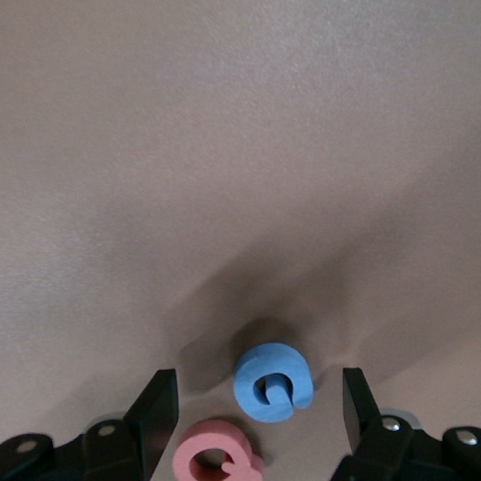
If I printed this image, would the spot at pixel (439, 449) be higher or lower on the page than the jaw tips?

lower

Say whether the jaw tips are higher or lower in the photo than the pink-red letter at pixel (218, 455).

higher

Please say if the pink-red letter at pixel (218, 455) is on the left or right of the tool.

left

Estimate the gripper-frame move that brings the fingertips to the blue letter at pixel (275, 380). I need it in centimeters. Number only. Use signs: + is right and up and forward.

[+0.7, +0.8, -1.3]

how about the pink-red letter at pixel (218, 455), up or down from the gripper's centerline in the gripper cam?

down

